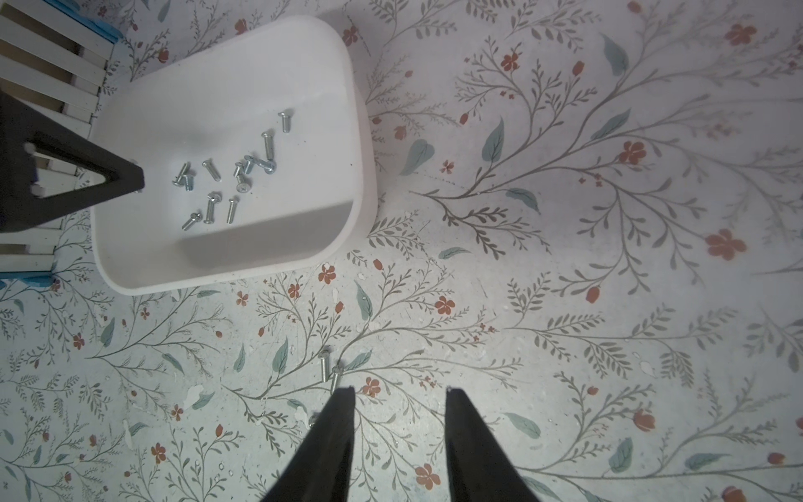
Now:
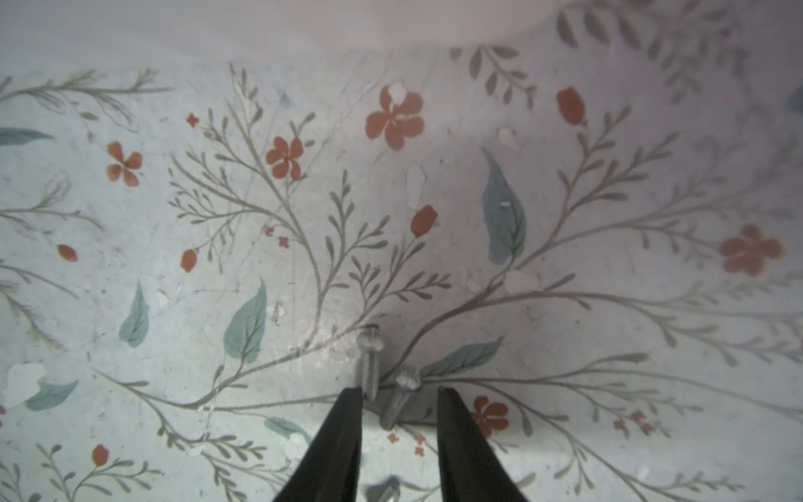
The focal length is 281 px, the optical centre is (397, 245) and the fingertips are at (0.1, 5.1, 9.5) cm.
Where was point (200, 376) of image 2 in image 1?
[262, 382]
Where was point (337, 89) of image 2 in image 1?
[309, 267]
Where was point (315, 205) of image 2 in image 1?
[303, 305]
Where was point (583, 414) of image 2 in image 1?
[407, 380]
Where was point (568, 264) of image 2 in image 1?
[388, 317]
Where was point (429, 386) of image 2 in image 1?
[348, 375]
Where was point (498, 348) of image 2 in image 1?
[371, 354]
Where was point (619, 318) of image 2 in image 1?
[410, 336]
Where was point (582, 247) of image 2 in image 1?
[391, 310]
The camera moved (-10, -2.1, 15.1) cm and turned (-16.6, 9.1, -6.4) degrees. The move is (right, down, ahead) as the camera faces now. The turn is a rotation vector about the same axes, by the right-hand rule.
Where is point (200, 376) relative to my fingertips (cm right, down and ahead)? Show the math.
Same point in image 1: (262, 382)
Lens distortion: small, but non-square pixels can throw off triangulation
Depth: about 10.9 cm
Right of the camera: about -7.7 cm
Down from the camera: about 4.7 cm
Offset = (right, down, depth) - fingertips = (-7.7, 4.7, 10.9) - (0.1, 5.1, 9.5) = (-7.8, -0.4, 1.4) cm
Would the fingertips close on that exact spot? no
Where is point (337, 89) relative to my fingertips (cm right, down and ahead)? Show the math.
Same point in image 1: (309, 267)
Lens distortion: small
Without the rotation = (309, 267) rotated by (16.6, -9.1, 6.4) degrees = (256, 170)
Disparity in x = 256 - 337 = -81 px
Pixels from centre = 256 - 397 = -141 px
Depth = (focal length * move right - pixels from centre * move ahead) / disparity = (281 * (-10) - (-141) * 15.1) / (-81) = (-2810 - (-2129.1)) / (-81) = -680.9 / (-81) = 8.4 cm
Right of the camera: about -1.8 cm
Down from the camera: about -4.3 cm
Offset = (right, down, depth) - fingertips = (-1.8, -4.3, 8.4) - (0.1, 5.1, 9.5) = (-1.9, -9.4, -1.1) cm
Would the fingertips close on that exact spot? no
